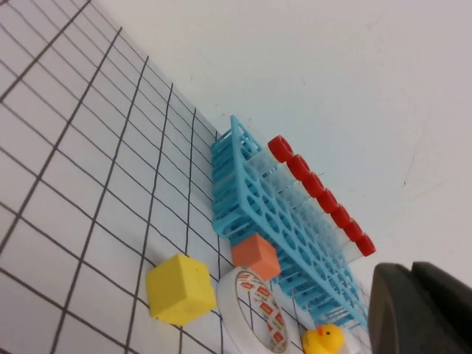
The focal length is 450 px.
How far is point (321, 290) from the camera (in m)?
0.523
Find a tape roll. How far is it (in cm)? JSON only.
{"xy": [240, 284], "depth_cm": 44.2}
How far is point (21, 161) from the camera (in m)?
0.282
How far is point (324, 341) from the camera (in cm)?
49.3
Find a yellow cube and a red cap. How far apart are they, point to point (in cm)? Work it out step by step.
Yellow cube: pixel (181, 294), depth ~ 29.7 cm
Red cap: pixel (279, 147), depth ~ 49.6 cm
Difference in the image plane ~ 14.0 cm
Depth difference = 49.6 - 29.7 = 19.9 cm
Total distance = sqrt(difference in the image plane**2 + depth difference**2) = sqrt(14.0**2 + 19.9**2) = 24.3 cm
